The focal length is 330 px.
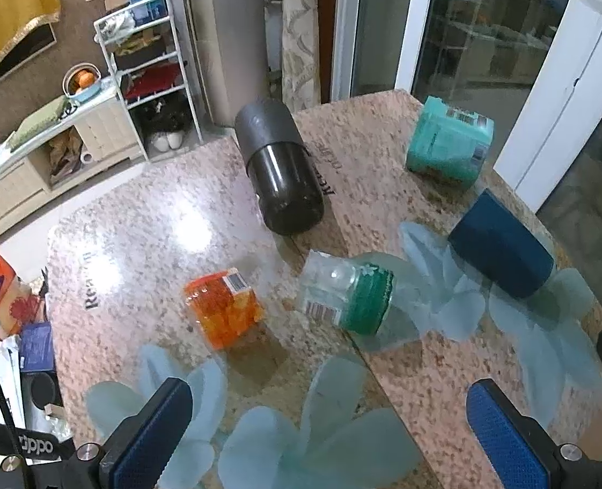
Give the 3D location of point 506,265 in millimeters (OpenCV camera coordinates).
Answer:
(213, 16, 297)

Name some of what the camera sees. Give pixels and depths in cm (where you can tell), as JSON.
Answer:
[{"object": "dark blue cup", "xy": [499, 252], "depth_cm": 29.5}, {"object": "clear green-rimmed jar", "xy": [346, 291]}, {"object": "orange jar", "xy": [223, 306], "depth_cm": 26.3}, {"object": "teal cup", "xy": [448, 148], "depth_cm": 34.8}, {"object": "black cup", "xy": [279, 172], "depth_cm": 33.3}, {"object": "granite table", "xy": [153, 231], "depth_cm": 38.6}]

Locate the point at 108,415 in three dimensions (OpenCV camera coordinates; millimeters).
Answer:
(-205, 165, 263)

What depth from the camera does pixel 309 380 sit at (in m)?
0.28

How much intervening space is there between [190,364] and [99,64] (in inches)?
68.11

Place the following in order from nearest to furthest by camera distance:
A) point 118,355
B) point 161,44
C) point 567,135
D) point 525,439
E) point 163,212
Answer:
point 525,439 → point 118,355 → point 163,212 → point 567,135 → point 161,44

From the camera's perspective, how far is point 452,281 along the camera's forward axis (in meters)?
0.33

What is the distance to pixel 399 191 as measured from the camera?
40.5 centimetres

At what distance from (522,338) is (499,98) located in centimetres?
243.9

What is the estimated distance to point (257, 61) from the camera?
145.4 cm

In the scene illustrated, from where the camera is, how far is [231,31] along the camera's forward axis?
1.23 metres

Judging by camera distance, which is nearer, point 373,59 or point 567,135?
point 567,135

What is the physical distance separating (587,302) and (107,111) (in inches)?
71.19

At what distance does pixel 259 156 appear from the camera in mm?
350

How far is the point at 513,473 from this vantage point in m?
0.06

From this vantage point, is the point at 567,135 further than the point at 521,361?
Yes

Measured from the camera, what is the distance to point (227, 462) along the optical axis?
242 millimetres

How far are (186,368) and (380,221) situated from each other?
0.27 m
